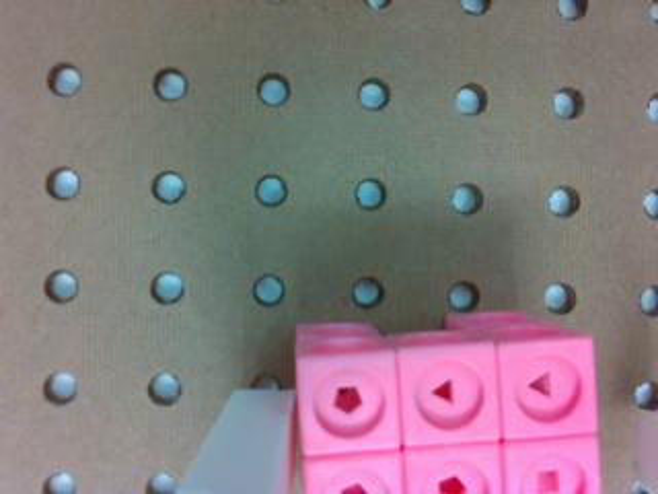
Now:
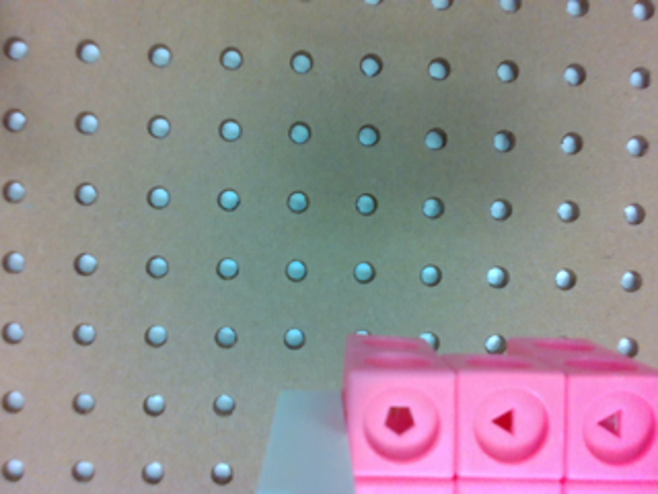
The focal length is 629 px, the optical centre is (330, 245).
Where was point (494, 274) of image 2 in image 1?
[554, 294]
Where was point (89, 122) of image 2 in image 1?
out of view
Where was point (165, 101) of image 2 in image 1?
[72, 41]
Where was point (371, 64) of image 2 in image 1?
out of view
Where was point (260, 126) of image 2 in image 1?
[214, 78]
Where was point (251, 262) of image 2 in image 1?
[203, 279]
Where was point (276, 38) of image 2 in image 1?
out of view
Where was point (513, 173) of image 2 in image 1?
[582, 149]
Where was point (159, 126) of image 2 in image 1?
[64, 78]
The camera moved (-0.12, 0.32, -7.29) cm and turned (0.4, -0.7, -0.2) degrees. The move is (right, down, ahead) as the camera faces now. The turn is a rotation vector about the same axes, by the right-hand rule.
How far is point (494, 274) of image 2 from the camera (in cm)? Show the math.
In image 1: (554, 294)
Lens distortion: small
With the camera's turn undone = (554, 294) rotated by (-0.4, 0.7, 0.2) degrees = (563, 299)
Shift in x = 563 - 494 = 69 px
Pixels from centre = 563 - 330 = 233 px
Depth = (focal length × move right - pixels from centre × move ahead) / shift = (629 × (-0.12) - 233 × (-7.29)) / 69 = (-75.48 - (-1698.57)) / 69 = 1623.09 / 69 = 23.5 cm
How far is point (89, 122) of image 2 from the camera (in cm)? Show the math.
In image 1: out of view, so can't triangulate
Depth by eye ≈ 22.8 cm
